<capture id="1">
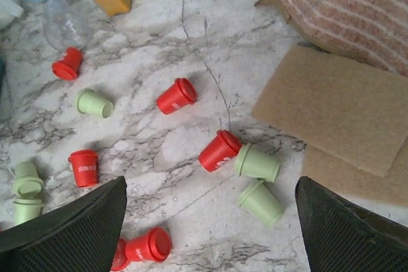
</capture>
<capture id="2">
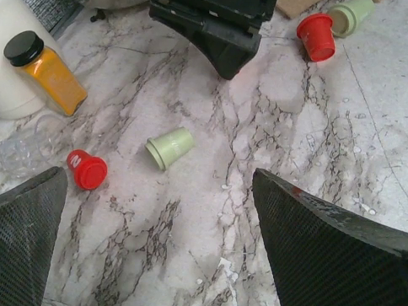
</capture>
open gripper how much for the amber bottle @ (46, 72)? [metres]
It's about 0.039 m across.
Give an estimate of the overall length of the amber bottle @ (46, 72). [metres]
Roughly 0.109 m at its longest.
